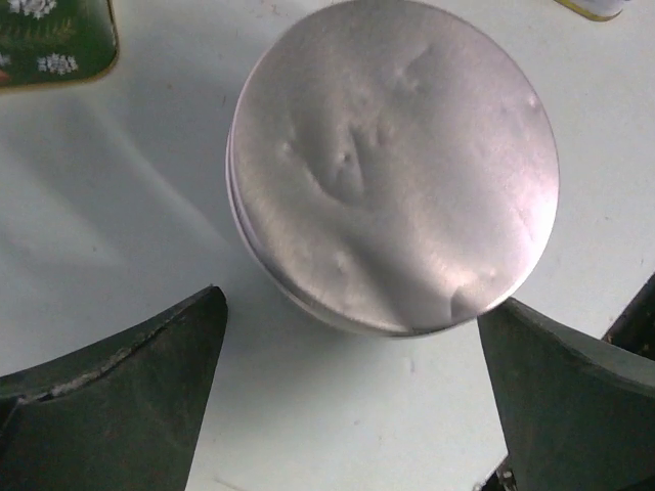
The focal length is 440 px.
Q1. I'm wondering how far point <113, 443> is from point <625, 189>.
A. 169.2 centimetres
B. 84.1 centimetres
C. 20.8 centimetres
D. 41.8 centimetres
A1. C.

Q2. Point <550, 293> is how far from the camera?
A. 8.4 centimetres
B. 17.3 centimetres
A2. B.

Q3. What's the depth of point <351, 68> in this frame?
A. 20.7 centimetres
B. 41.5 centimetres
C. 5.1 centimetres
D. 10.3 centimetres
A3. D.

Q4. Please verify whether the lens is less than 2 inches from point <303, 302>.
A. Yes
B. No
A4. B.

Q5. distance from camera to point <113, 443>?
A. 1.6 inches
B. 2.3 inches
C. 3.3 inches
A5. C.

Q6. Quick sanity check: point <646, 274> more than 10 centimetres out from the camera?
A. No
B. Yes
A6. B.

